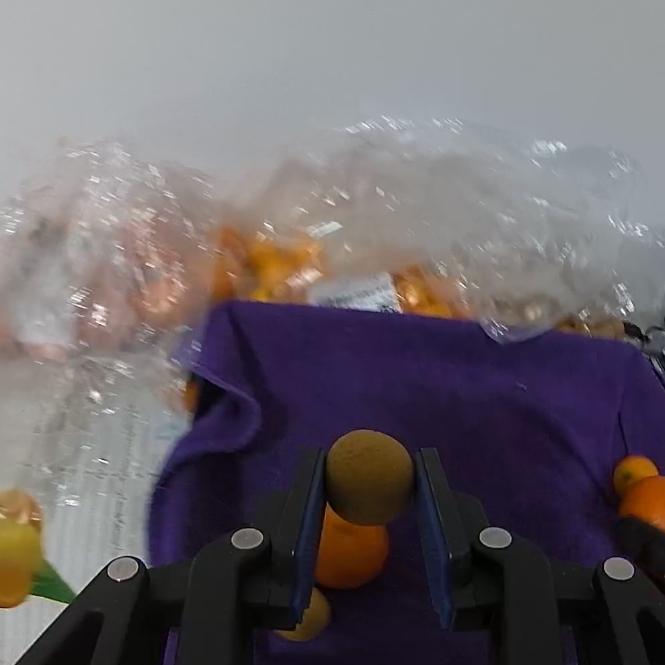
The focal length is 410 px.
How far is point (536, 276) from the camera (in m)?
0.288
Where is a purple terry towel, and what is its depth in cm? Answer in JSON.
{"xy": [530, 427], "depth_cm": 25.5}
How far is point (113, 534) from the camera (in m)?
0.154
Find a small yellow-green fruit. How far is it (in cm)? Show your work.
Pixel: (369, 469)
Edges: (369, 430), (369, 525)
Span in pixels = 525 - 430 = 95 px
True span ≈ 2.7 cm
Distance = focal length * true span / span in pixels = 410 * 2.7 / 95 = 11.7 cm
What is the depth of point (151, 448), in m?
0.191
